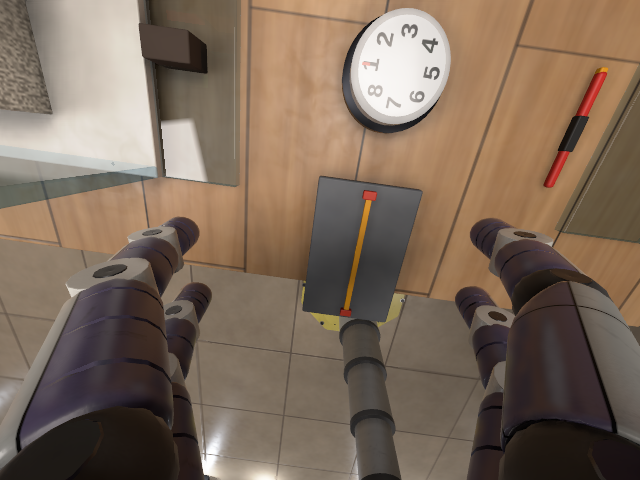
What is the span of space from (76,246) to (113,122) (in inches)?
8.99

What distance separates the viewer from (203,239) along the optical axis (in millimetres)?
379

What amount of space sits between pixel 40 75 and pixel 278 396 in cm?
196.9

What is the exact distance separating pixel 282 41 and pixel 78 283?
1.026ft

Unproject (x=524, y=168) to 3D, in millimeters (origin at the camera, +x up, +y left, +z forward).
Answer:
(93, -267, 320)

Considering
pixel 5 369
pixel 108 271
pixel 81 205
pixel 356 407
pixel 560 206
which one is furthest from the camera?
pixel 5 369

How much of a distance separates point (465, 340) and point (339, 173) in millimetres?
1606

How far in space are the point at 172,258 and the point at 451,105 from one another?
339 millimetres

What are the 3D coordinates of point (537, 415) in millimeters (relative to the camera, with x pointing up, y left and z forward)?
(-37, -46, 52)

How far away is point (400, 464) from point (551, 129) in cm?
259.7

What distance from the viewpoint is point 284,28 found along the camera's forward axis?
0.28 m

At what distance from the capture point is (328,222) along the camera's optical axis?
0.34 m

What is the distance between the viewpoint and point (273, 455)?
2014 mm

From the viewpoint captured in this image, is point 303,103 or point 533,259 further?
point 303,103

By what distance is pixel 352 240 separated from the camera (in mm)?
353

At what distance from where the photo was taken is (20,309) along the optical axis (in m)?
1.57

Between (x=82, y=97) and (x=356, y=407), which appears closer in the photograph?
(x=82, y=97)

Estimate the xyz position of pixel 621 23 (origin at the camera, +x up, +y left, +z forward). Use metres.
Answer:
(0.232, -0.323, 0.262)

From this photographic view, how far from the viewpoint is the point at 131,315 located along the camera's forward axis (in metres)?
0.08

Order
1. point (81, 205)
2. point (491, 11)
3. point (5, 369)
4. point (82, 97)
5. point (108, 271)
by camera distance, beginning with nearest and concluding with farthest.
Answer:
point (108, 271) → point (491, 11) → point (82, 97) → point (81, 205) → point (5, 369)

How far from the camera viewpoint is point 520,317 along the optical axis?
8.5 centimetres

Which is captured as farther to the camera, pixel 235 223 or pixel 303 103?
pixel 235 223

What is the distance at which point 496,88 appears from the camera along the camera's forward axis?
11.38 inches
